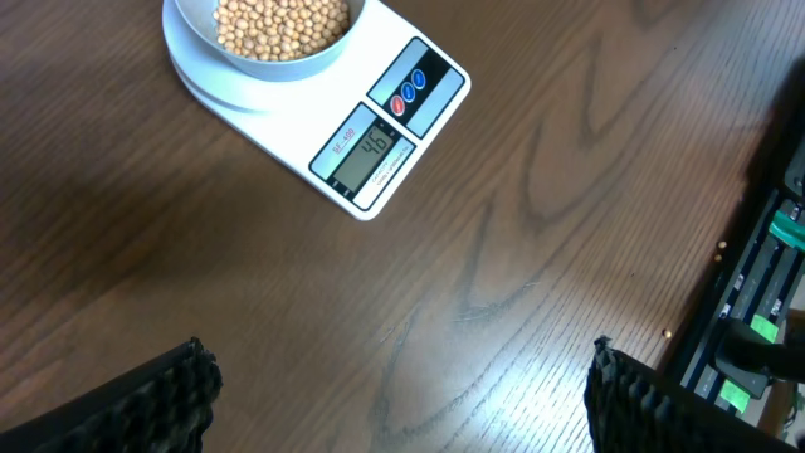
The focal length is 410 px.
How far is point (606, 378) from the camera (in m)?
0.095
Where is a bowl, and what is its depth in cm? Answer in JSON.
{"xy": [274, 71], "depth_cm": 25.7}
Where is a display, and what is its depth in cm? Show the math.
Location: (370, 150)
Endpoints: (343, 183), (384, 132)
Span in the image = √((384 − 343)² + (183 − 132)²) = 65 px
True span ≈ 5.1 cm
Depth = focal length × true span / span in the image = 410 × 5.1 / 65 = 32.2 cm
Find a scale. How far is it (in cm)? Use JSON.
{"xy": [347, 123], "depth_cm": 30.9}
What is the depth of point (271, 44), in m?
0.279
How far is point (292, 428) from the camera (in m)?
0.291
